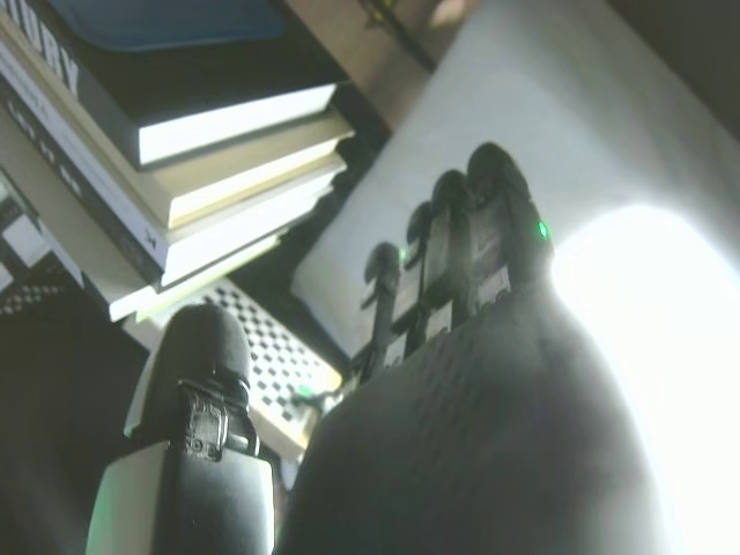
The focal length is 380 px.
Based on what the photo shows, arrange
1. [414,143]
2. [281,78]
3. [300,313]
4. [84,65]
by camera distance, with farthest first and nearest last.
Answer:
[300,313]
[414,143]
[281,78]
[84,65]

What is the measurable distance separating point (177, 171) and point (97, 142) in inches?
2.39

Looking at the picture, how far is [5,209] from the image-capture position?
0.396 metres

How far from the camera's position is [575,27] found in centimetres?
28.8

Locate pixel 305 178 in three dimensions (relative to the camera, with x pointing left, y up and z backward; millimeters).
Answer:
(74, 96, -312)

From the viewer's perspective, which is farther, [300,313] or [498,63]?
[300,313]

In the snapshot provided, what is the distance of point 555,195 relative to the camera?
13.71 inches

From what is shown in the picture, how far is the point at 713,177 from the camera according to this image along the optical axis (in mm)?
301

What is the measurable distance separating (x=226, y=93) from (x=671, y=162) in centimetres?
32.9

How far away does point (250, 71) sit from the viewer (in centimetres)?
23.4

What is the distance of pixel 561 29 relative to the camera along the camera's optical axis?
0.290 metres

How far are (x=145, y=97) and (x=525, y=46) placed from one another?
0.273 meters

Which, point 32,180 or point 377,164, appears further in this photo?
point 377,164

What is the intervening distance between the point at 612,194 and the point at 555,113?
84 millimetres

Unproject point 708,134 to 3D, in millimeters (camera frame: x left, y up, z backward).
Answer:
(-246, 127, -294)

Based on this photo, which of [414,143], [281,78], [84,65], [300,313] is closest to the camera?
[84,65]

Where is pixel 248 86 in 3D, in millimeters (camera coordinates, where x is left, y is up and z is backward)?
(89, 126, -229)

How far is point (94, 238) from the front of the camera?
0.276 meters

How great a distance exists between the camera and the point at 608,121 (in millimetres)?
304

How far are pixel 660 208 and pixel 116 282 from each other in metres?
0.427

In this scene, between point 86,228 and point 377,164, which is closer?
point 86,228

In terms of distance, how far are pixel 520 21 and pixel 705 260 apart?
0.249 m

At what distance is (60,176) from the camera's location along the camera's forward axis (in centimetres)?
27.3
